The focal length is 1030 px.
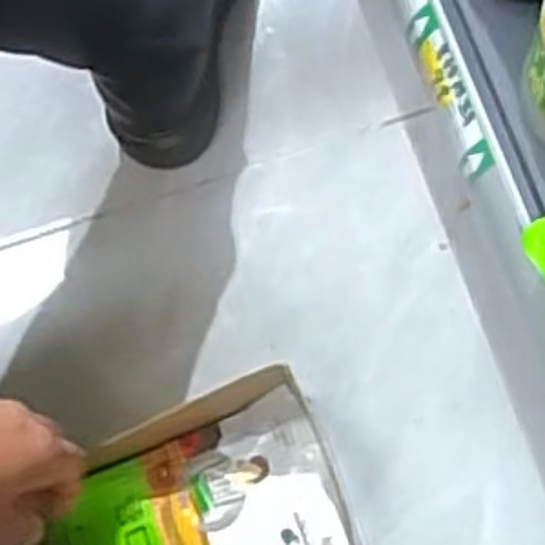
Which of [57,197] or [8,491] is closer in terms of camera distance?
[8,491]

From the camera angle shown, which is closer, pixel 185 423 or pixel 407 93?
pixel 185 423

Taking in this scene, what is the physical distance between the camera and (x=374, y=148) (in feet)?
2.457

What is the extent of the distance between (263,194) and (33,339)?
19.1cm

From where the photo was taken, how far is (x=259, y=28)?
795 mm

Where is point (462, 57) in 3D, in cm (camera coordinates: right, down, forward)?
(11.2, -12.7, 59.6)

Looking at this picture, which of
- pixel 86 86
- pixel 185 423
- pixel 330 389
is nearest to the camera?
pixel 185 423

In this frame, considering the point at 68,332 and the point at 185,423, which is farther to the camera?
the point at 68,332

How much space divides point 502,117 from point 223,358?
10.29 inches

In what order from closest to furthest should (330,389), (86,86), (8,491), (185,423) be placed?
(8,491) < (185,423) < (330,389) < (86,86)

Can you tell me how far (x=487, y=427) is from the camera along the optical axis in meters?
0.683

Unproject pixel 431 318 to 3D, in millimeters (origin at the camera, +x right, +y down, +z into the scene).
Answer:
(111, 32, 711)

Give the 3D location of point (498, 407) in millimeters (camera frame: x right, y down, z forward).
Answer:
(152, 91, 685)

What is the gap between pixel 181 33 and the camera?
694 millimetres

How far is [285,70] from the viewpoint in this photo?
780 mm

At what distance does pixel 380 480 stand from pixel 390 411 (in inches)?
1.84

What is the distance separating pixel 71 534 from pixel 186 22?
1.107 feet

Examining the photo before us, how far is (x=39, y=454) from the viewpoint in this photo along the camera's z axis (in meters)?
0.514

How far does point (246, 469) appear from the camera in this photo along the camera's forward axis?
0.637 m

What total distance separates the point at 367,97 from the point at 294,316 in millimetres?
174

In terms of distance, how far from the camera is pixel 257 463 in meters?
0.638

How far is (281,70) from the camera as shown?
0.780 meters

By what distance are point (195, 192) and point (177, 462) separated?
205 mm
